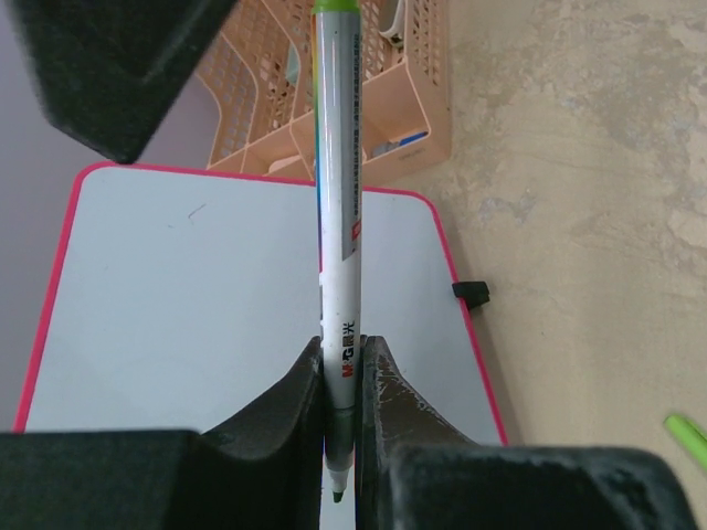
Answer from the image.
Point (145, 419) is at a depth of 11.1 inches.
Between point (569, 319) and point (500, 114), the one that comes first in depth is point (569, 319).
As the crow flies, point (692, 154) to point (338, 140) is 14.3 inches.
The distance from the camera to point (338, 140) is 4.0 inches.
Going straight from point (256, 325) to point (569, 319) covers 9.3 inches.
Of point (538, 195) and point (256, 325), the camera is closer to point (256, 325).
